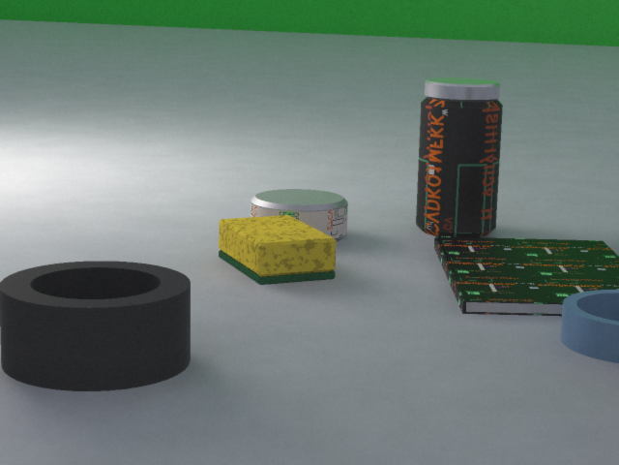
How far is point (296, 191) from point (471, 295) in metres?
0.285

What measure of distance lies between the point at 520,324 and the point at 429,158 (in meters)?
0.289

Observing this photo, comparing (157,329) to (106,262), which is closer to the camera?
(157,329)

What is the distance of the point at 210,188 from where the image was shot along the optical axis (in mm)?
1343

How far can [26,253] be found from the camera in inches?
40.65

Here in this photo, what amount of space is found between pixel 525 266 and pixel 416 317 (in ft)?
0.494

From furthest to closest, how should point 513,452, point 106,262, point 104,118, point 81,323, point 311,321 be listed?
point 104,118 → point 311,321 → point 106,262 → point 81,323 → point 513,452

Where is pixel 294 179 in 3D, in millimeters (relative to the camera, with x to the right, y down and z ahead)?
(-17, -58, 1409)

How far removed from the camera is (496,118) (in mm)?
1115

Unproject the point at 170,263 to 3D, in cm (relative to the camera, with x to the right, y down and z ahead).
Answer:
(-11.0, 2.4, 101.2)

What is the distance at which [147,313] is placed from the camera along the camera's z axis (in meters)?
0.714

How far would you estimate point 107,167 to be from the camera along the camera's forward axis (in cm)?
146.1

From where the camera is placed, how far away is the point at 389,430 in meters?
0.662

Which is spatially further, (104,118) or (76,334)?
(104,118)

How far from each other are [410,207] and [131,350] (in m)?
0.594

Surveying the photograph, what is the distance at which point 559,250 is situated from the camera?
1048 mm

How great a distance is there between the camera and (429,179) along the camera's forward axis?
3.690ft
